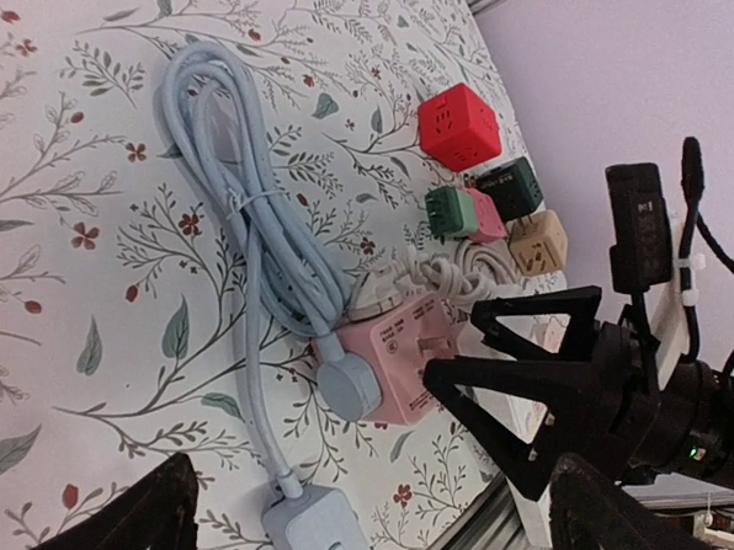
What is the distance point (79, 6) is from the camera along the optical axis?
0.173 m

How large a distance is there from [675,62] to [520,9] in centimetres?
30.8

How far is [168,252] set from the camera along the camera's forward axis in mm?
199

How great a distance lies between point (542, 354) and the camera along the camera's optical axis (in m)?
0.239

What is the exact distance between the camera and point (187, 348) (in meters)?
0.196

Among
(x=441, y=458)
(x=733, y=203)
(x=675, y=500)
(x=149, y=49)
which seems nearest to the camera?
(x=149, y=49)

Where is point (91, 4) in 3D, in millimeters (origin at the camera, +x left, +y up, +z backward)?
(168, 163, -180)

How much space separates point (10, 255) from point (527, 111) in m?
0.762

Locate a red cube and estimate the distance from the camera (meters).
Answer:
(457, 127), 0.363 meters

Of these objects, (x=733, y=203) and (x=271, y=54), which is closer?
(x=271, y=54)

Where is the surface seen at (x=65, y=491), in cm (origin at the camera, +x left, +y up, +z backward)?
(13.2, -9.5, -13.4)

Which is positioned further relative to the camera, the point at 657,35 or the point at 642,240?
the point at 657,35

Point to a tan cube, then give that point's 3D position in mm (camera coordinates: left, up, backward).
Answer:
(537, 240), at (-197, 39, -457)

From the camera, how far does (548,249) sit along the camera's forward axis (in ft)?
1.496

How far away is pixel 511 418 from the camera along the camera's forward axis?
11.75 inches

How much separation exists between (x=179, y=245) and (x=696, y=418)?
27.0 cm

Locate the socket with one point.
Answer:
(408, 354)

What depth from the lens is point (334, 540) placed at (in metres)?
0.201

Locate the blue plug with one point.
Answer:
[350,385]

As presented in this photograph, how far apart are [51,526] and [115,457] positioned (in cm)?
4.7

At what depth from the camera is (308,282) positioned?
0.216 meters
